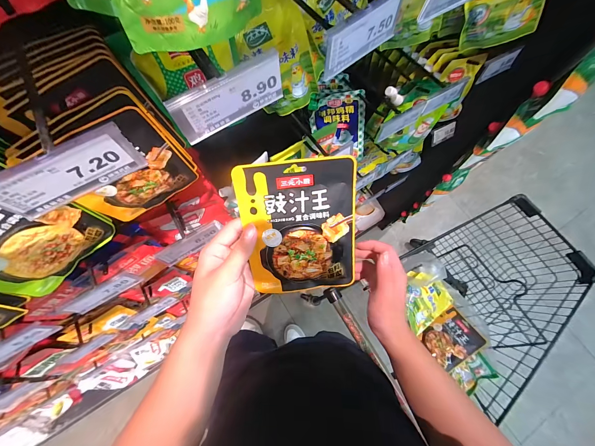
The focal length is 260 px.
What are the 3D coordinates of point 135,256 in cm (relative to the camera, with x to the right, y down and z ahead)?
(-30.2, 6.3, 48.0)

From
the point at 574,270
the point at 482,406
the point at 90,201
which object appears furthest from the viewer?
the point at 574,270

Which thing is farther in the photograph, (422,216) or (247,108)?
(422,216)

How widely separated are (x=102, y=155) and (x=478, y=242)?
1258mm

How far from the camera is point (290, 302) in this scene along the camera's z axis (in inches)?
55.12

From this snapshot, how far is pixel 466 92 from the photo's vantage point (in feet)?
2.094

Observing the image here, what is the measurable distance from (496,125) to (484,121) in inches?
1.69

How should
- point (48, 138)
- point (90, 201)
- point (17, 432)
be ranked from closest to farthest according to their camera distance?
point (48, 138) → point (90, 201) → point (17, 432)

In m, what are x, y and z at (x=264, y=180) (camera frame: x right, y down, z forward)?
(-0.034, -0.044, 0.267)

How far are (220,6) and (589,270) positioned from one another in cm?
113.6

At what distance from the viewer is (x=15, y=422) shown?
101.3 centimetres

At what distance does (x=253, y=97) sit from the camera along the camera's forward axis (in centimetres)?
23.3

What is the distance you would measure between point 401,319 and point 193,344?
0.267m

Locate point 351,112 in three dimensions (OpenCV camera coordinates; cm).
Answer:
(12.7, -25.7, 59.7)

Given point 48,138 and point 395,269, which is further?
point 395,269

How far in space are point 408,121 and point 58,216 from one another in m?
0.568

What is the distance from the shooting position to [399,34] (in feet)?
1.672

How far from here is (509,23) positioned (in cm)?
48.0

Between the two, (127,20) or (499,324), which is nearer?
(127,20)

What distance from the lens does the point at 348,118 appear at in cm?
61.0

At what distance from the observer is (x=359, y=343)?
0.535 m

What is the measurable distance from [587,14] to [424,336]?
2.405 ft

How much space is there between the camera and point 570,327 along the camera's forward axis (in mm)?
1445
